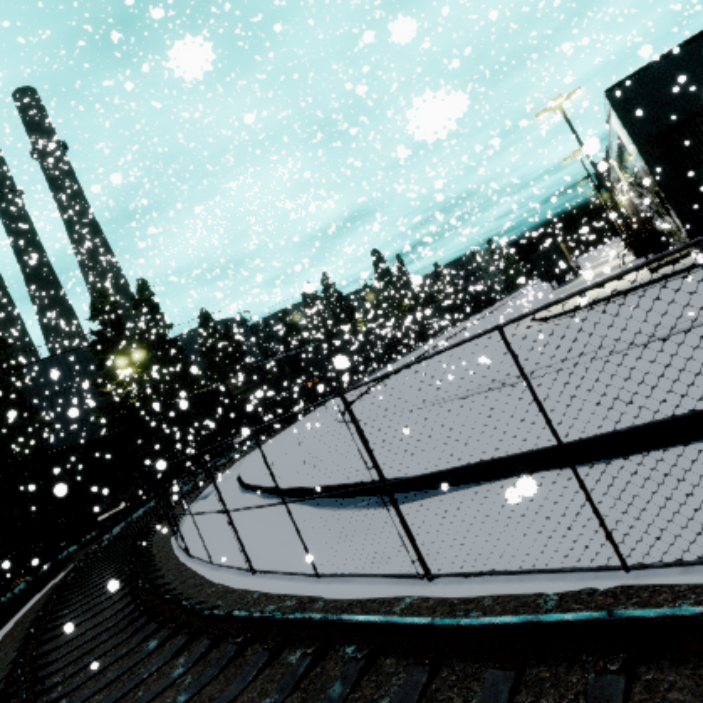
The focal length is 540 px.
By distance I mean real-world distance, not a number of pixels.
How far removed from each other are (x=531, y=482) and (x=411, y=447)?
24.5 ft

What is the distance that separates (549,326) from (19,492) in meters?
22.9

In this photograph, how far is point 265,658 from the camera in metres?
5.27

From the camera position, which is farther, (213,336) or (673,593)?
(213,336)

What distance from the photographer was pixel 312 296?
2937 inches

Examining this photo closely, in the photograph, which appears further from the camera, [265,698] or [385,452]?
[385,452]

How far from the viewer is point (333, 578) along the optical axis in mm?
7065

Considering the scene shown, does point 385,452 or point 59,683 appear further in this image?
point 385,452

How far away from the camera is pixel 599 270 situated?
44904 millimetres

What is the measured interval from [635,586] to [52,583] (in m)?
19.2

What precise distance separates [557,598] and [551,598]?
2.3 inches

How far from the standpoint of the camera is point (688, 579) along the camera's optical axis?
407 cm

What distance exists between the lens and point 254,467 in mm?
22325

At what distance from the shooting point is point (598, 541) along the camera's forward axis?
511cm

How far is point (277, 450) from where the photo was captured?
24.7 metres

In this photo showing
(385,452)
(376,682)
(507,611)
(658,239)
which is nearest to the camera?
(376,682)

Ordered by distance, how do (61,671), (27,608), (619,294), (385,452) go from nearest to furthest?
(61,671), (385,452), (27,608), (619,294)

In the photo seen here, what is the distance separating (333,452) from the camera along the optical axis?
16299 millimetres

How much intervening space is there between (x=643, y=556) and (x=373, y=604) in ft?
8.63

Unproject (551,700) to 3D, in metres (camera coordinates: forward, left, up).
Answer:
(3.37, -1.11, -1.98)

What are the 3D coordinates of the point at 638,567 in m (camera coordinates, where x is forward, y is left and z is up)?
(4.37, -2.10, -1.59)

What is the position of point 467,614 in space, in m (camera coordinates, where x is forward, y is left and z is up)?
(4.75, -0.92, -2.16)

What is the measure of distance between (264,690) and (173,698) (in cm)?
130
